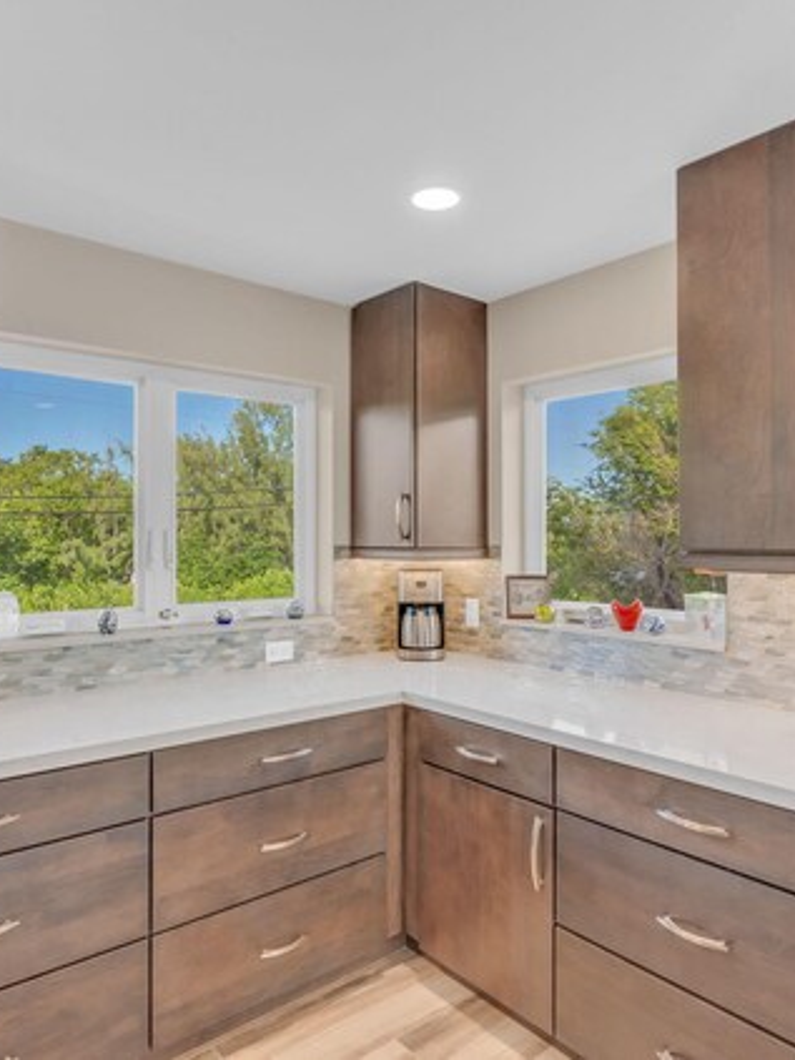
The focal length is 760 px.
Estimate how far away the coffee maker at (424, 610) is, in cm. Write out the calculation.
Opposite edges: (421, 570), (421, 659)
Actual span ≈ 35.4 cm
Span in the image = 659 − 570 = 89 px
Distance from the camera = focal length × actual span ÷ span in the image = 760 × 35.4 ÷ 89 = 302.3 cm
